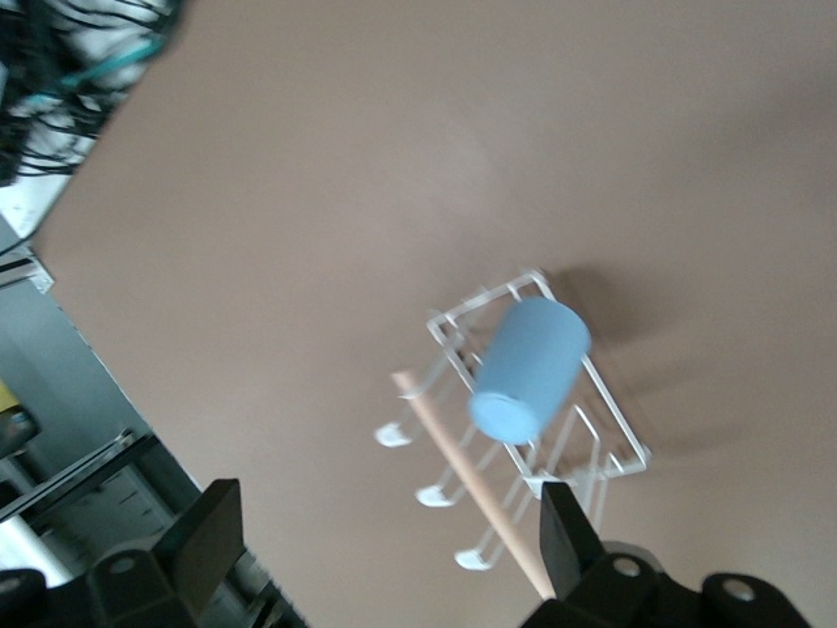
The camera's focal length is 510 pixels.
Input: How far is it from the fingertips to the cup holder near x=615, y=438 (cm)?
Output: Approx. 41.4 centimetres
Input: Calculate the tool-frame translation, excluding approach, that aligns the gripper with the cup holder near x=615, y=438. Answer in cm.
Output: Right by 20.7 centimetres and down by 9.1 centimetres
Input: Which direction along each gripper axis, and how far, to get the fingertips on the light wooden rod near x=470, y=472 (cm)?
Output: Right by 4.6 centimetres, down by 7.3 centimetres and forward by 21.4 centimetres
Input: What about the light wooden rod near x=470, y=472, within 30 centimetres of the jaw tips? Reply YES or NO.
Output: YES
